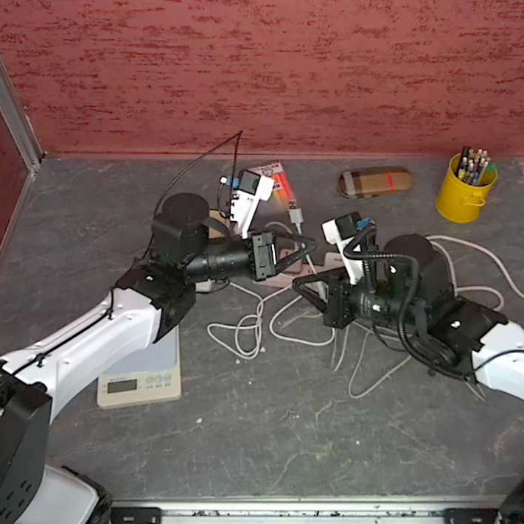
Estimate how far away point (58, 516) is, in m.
0.588
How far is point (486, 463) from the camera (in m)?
0.829
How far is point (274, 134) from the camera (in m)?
1.218
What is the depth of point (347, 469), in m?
0.816
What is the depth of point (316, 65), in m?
1.060
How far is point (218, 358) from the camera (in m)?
0.928
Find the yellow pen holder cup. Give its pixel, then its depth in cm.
(470, 173), 99.9 cm
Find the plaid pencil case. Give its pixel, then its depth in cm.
(365, 182), 114.8 cm
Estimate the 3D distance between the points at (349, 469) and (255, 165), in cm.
64.8
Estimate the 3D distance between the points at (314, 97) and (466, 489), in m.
0.760
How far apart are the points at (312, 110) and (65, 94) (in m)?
0.530
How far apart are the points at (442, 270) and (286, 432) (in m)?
0.412
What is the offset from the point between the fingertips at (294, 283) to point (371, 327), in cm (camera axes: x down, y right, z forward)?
5.1, 10.1, -6.1
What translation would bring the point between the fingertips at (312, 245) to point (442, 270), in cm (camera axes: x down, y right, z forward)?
1.8, 13.8, -13.9
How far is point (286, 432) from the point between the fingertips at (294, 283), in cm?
26.0
